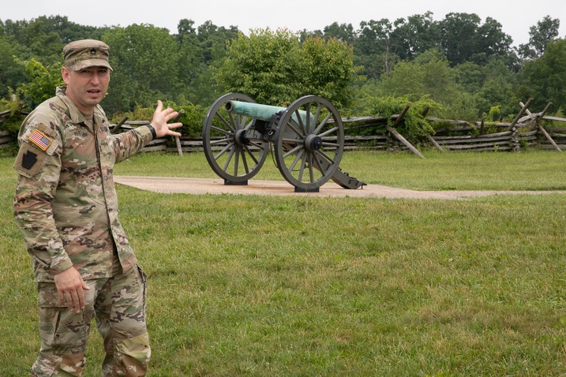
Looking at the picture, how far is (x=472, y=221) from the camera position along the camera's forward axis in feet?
31.3

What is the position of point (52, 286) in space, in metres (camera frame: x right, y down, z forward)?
(-1.01, 0.43, 3.39)

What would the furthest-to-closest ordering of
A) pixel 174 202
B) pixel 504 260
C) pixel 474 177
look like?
1. pixel 474 177
2. pixel 174 202
3. pixel 504 260

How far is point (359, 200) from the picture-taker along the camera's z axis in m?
11.5

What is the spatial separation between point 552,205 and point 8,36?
74.4 m

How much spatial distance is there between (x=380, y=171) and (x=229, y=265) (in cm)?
1296

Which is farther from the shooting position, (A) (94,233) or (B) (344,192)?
(B) (344,192)

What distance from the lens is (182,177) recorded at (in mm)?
16710

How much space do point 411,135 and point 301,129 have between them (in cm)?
1466

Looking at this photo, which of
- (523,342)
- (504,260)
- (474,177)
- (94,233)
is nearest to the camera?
(94,233)

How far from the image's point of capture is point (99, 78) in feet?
11.6

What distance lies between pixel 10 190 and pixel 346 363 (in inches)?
347

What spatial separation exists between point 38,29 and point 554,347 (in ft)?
250

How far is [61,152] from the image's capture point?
3415mm

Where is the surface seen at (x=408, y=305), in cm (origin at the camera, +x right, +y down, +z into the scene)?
(103, 96, 638)

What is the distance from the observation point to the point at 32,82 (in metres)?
28.7

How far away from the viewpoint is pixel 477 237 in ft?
28.7

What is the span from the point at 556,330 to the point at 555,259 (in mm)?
2231

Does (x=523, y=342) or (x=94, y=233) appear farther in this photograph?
(x=523, y=342)

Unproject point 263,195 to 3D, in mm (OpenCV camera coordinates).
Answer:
(-314, 106, 12233)

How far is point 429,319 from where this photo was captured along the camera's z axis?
5.99 m

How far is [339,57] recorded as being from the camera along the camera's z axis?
4075 cm

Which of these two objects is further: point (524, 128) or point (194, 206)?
point (524, 128)
